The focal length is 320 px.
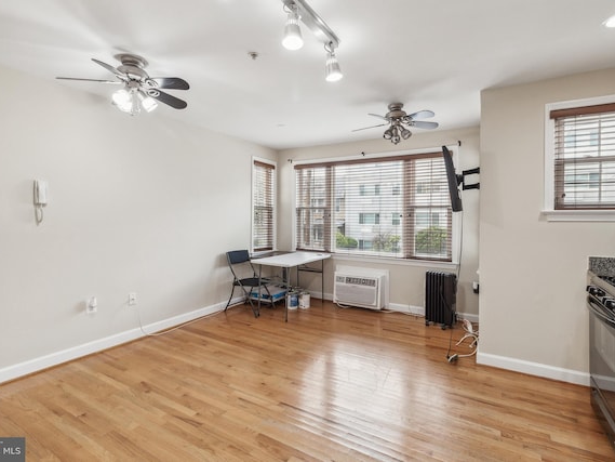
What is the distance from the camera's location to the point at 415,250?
176 inches

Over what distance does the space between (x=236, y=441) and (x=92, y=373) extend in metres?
1.60

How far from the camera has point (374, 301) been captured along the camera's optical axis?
14.6ft

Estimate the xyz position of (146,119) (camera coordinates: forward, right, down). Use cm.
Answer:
(345, -179, -124)

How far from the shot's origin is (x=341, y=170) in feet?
16.4

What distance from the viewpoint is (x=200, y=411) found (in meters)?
2.14

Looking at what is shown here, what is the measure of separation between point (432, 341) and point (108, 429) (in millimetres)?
3021

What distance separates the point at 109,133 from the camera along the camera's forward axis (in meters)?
3.11

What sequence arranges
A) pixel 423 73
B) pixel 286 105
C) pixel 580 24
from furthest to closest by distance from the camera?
pixel 286 105 > pixel 423 73 > pixel 580 24

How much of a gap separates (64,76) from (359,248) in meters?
4.00

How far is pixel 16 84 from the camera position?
2.47 meters

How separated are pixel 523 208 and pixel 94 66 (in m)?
3.70

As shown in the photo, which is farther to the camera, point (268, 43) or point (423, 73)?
point (423, 73)

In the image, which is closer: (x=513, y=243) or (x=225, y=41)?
(x=225, y=41)

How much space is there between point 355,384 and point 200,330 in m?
1.99

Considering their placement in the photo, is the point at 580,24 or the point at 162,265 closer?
the point at 580,24

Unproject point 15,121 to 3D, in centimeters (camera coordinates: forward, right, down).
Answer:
(247, -236, -88)

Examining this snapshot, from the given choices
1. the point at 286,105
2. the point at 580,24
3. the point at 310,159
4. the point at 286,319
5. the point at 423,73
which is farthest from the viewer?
the point at 310,159

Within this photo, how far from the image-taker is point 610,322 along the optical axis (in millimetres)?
1880

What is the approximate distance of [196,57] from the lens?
232 cm

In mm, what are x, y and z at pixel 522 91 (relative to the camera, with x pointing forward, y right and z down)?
(2761, 1826, -1188)

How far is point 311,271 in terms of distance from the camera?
5.12 m

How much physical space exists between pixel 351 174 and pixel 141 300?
11.0 feet
